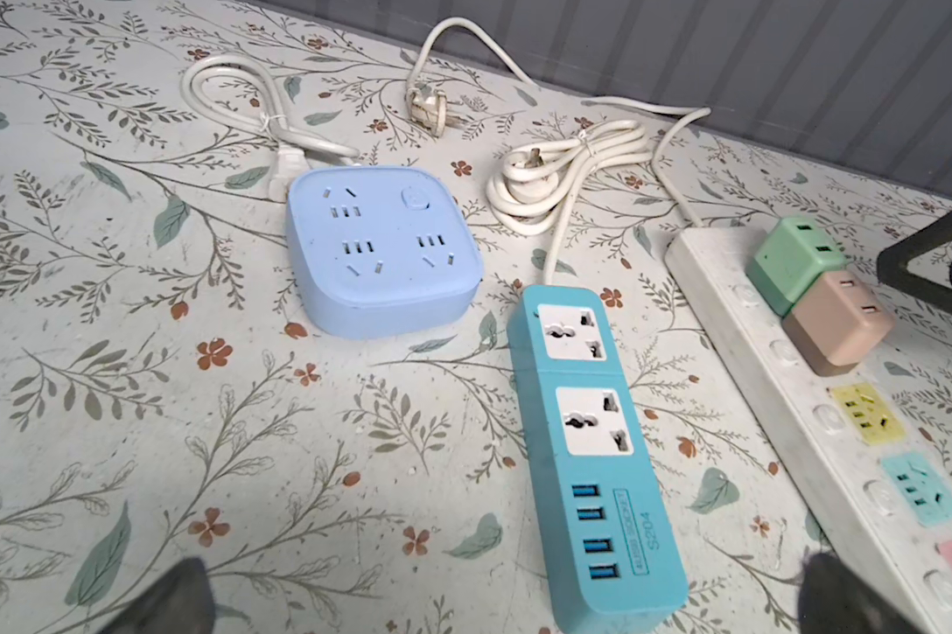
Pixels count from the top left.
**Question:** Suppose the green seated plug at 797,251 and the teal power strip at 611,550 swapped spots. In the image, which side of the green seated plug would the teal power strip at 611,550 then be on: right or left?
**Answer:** Right

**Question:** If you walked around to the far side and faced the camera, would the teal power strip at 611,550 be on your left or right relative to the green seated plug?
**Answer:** Right

